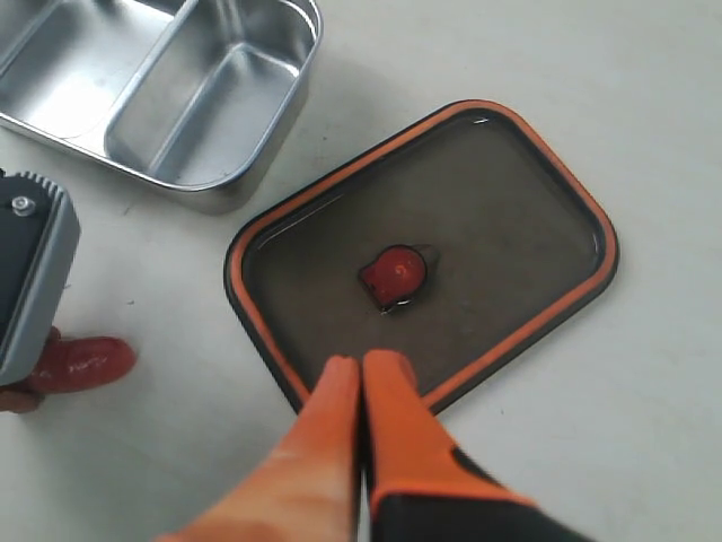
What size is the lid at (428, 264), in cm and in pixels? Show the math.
Real span ≈ 22.4 cm
Edges: (266, 363), (573, 177)
Span in pixels = √((573 - 266)² + (363 - 177)²) = 359 px
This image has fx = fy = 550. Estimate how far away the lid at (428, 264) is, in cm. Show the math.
Depth = focal length · real span / span in pixels = 550 · 22.4 / 359 = 34.3 cm
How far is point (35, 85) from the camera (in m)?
0.379
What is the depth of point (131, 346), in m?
0.326
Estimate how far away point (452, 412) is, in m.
0.321
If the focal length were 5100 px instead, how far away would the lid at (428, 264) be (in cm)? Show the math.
Depth = focal length · real span / span in pixels = 5100 · 22.4 / 359 = 318.2 cm
